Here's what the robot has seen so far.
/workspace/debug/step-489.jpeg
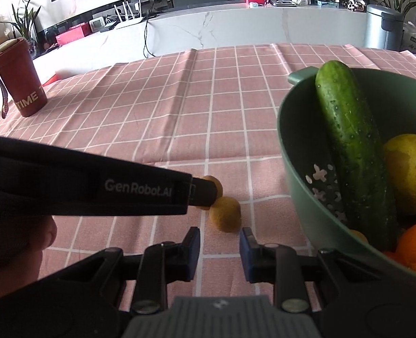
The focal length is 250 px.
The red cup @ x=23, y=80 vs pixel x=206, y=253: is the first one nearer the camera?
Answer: no
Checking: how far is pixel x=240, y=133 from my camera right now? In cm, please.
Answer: I'd estimate 26.1 cm.
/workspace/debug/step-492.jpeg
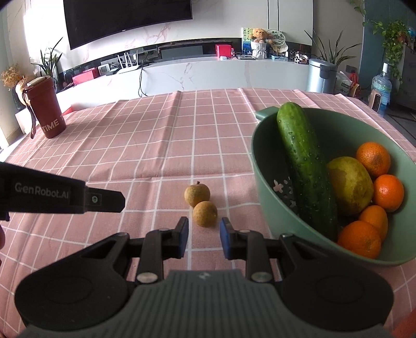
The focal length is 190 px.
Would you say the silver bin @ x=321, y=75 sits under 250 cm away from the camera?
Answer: yes
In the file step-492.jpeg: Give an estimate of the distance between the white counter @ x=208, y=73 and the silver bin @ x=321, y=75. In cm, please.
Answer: They're about 91.4 cm apart.
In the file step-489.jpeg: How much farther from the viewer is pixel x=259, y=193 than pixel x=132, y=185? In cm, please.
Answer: Pixel x=259, y=193 is 11.9 cm farther back.
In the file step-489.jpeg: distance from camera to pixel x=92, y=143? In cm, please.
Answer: Its depth is about 29.6 cm.
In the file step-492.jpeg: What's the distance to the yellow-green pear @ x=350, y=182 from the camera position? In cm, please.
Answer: The yellow-green pear @ x=350, y=182 sits about 14.2 cm away.
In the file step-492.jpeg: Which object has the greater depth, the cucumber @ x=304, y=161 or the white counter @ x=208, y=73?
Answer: Looks like the white counter.
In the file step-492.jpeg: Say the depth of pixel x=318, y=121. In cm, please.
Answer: About 19.9 cm from the camera.
